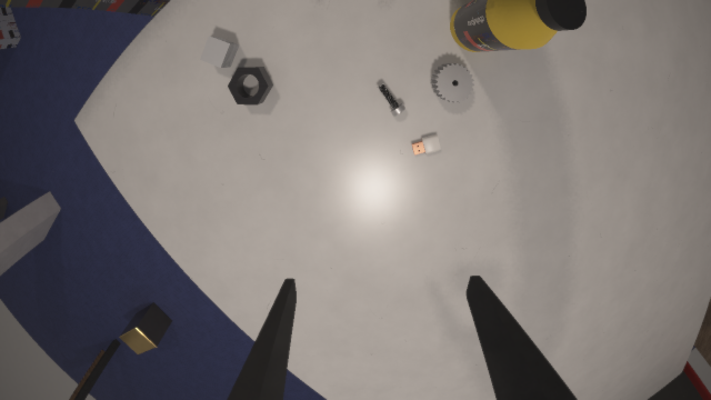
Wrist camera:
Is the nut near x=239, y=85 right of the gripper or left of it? left
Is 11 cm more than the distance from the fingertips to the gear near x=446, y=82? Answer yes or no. no
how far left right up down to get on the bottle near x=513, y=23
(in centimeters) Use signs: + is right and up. [+10, +10]
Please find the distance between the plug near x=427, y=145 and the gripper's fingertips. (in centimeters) 26
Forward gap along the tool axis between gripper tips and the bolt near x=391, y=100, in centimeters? 25
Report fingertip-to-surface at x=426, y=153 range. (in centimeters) 26
